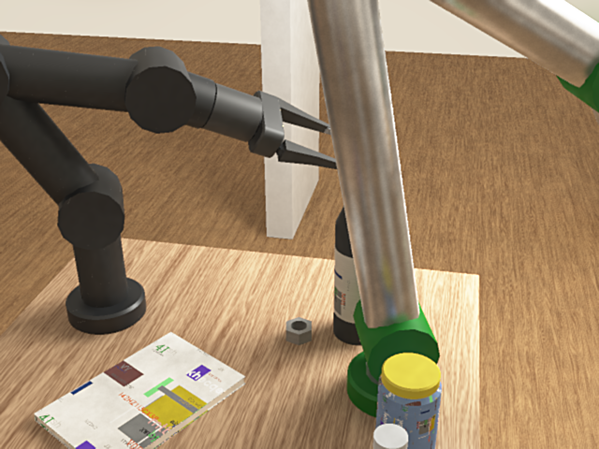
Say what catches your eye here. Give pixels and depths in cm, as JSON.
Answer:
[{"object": "nut", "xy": [299, 330], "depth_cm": 109.5}]

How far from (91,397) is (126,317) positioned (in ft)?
0.548

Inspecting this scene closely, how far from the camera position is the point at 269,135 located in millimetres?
1033

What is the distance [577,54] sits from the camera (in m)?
0.813

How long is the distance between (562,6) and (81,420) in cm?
75.8

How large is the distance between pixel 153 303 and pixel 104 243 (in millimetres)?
175

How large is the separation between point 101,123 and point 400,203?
10.953ft

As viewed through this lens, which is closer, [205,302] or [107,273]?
[107,273]

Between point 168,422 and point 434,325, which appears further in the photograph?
point 434,325

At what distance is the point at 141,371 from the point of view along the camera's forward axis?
1025 millimetres

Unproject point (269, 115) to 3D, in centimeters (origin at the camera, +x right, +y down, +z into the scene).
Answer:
(-4.3, -15.6, 105.4)

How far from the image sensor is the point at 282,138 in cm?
104.2

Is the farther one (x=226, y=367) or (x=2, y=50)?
(x=226, y=367)

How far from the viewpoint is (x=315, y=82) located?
2979 millimetres

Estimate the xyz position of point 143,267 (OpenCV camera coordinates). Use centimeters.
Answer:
(-27.3, 7.6, 129.1)

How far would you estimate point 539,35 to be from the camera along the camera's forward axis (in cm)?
79.1

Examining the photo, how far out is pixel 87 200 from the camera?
102.2cm

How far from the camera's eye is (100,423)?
93.7 centimetres
